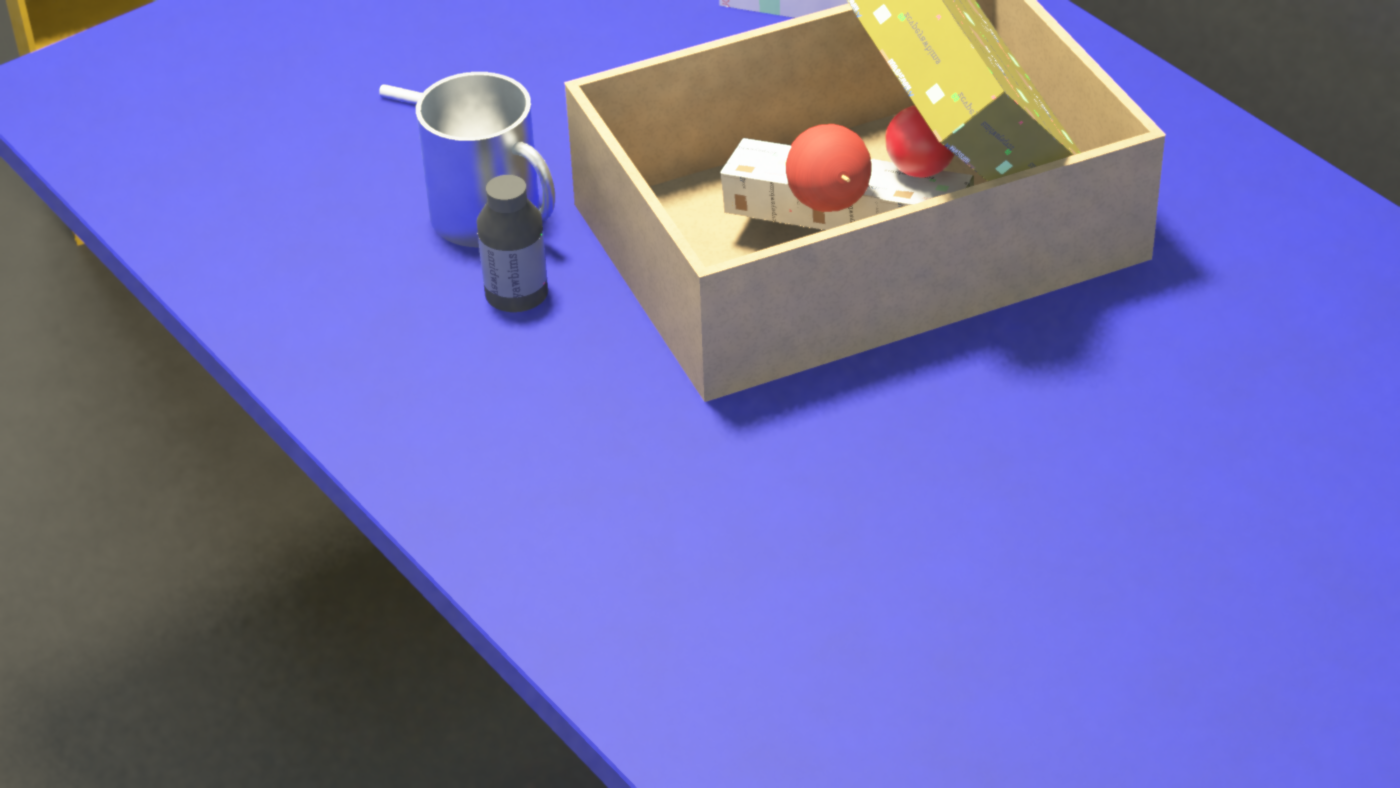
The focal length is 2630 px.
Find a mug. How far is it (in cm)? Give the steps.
Location: (476, 158)
Opposite edges: (424, 173), (533, 141)
Apparent size = √((533 - 424)² + (173 - 141)²) = 114 px
True size ≈ 8.9 cm
Depth = focal length × true size / apparent size = 2630 × 8.9 / 114 = 205.3 cm
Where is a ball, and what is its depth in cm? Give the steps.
Location: (915, 145)
Opposite edges: (892, 119), (935, 173)
Apparent size = √((935 - 892)² + (173 - 119)²) = 69 px
True size ≈ 5.2 cm
Depth = focal length × true size / apparent size = 2630 × 5.2 / 69 = 198.2 cm
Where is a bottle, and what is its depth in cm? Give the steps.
Location: (511, 247)
Opposite edges: (504, 175), (518, 311)
Apparent size = √((518 - 504)² + (311 - 175)²) = 137 px
True size ≈ 10.9 cm
Depth = focal length × true size / apparent size = 2630 × 10.9 / 137 = 209.2 cm
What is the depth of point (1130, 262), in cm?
203.5
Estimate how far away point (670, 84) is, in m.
2.068
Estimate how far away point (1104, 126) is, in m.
2.033
